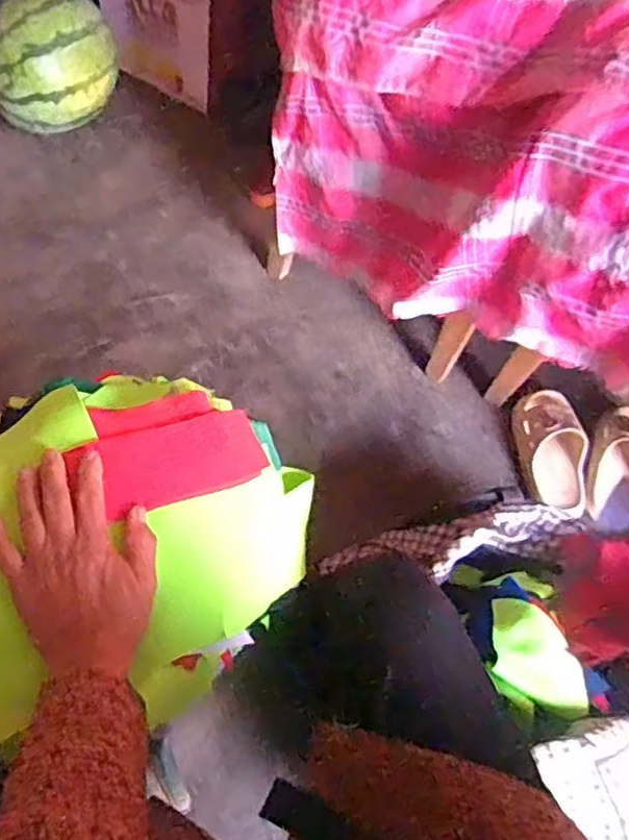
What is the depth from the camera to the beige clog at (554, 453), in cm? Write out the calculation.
Edge pixels: (538, 390), (577, 517)
Physical size parallel to the image plane ~ 20.5 cm
Size in pixels = sqrt((577 - 538)**2 + (517 - 390)**2) = 133 px
Focal length ~ 690 px
Depth = focal length * physical size / size in pixels = 690 * 20.5 / 133 = 106.4 cm
